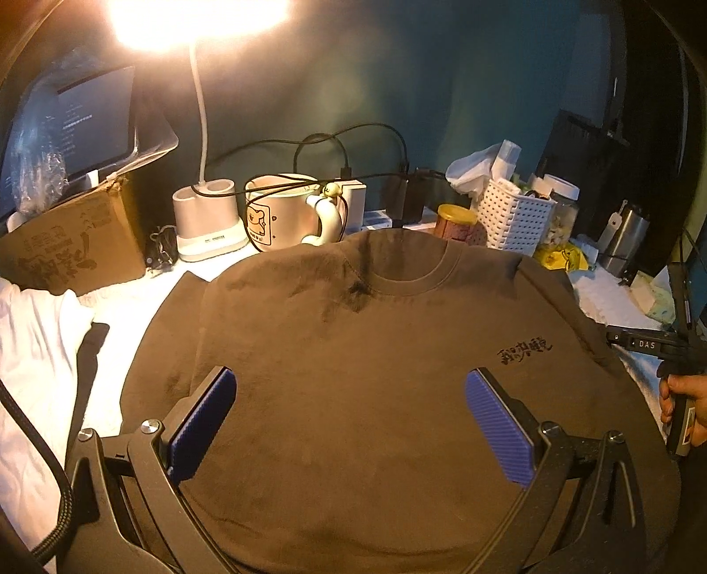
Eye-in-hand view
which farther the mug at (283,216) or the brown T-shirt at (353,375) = mug
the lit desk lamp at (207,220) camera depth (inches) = 12.7
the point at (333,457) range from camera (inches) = 6.1
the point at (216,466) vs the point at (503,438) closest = point at (503,438)
